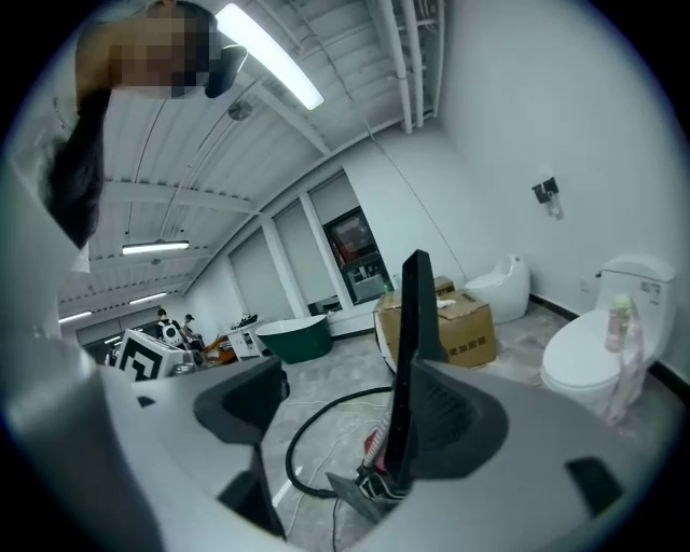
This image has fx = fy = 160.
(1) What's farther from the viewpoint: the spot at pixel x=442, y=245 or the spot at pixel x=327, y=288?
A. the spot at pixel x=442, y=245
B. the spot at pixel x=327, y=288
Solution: B
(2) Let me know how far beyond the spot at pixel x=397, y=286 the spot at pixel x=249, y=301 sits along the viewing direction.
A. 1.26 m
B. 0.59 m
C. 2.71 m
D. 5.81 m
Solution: A
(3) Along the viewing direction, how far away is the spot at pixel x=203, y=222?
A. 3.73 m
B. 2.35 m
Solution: B
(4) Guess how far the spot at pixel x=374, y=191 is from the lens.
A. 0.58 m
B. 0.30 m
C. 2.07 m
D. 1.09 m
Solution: C
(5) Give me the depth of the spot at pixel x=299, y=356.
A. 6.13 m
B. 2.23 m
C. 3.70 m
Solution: B
